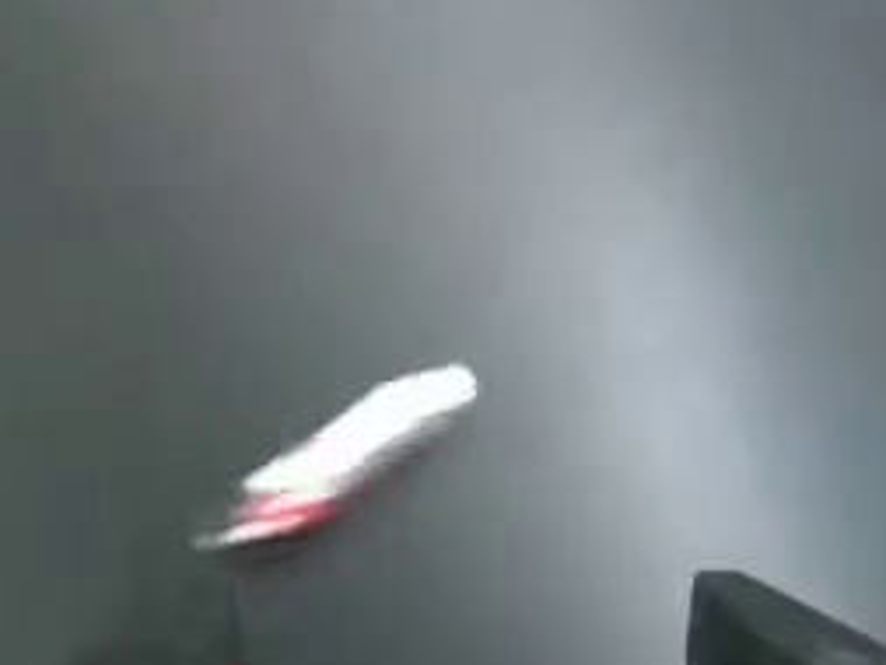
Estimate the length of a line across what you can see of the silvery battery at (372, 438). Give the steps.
True size ~ 6.6 cm
Edges: (208, 552), (470, 370)
Apparent size = sqrt((470 - 208)**2 + (552 - 370)**2) = 319 px
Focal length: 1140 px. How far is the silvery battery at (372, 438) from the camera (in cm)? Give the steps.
Depth = focal length * true size / apparent size = 1140 * 6.6 / 319 = 23.6 cm
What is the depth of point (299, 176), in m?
0.250
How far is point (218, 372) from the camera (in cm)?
24.4
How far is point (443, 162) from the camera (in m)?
0.246
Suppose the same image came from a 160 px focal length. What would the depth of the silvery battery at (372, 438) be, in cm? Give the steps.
Depth = focal length * true size / apparent size = 160 * 6.6 / 319 = 3.3 cm
